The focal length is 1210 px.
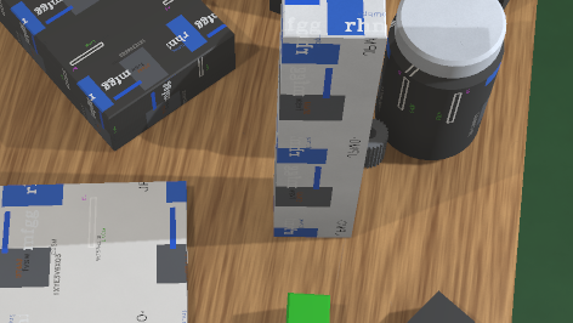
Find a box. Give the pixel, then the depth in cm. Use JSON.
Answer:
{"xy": [88, 0], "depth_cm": 69.6}

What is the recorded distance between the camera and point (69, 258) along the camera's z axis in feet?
2.122

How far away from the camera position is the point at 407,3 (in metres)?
0.623

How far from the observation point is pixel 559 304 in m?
1.556

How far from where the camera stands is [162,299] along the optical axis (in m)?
0.637
